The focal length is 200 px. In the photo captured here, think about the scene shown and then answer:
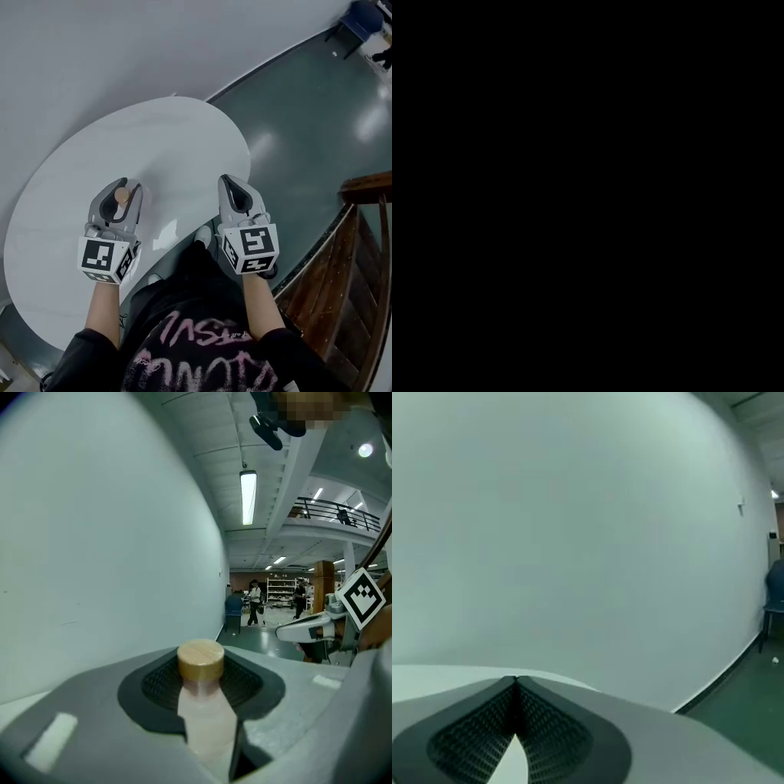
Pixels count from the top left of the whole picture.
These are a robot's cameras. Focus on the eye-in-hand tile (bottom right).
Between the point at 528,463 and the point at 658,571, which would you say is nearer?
the point at 528,463

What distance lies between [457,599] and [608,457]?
2.313 ft

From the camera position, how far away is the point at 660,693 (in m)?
0.931

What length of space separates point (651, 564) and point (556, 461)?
0.508 metres

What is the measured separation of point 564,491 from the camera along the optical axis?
587mm

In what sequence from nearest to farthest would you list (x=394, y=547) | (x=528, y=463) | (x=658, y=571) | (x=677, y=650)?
(x=394, y=547), (x=528, y=463), (x=658, y=571), (x=677, y=650)

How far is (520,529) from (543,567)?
123 mm

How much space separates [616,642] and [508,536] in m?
0.518

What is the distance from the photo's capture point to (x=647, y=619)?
812mm

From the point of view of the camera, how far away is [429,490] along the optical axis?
1.225 ft

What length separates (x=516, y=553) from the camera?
0.516 m

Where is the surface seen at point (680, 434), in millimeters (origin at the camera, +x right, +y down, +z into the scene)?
(548, -792, 941)

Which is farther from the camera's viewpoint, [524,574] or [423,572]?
[524,574]

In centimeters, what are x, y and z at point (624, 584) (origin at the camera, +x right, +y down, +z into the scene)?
(13.1, -1.4, 73.4)

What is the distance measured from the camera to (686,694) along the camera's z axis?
107.7 centimetres

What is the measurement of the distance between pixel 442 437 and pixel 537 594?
0.542 m

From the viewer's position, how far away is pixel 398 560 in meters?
0.341

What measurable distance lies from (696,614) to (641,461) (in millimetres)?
746

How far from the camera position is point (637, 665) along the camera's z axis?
80.9 centimetres

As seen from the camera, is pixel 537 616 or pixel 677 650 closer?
pixel 537 616

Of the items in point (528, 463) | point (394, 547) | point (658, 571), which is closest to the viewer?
point (394, 547)

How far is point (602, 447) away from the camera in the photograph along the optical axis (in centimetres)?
66.3

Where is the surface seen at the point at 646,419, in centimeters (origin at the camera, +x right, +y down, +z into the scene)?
(32.2, -76.3, 79.7)
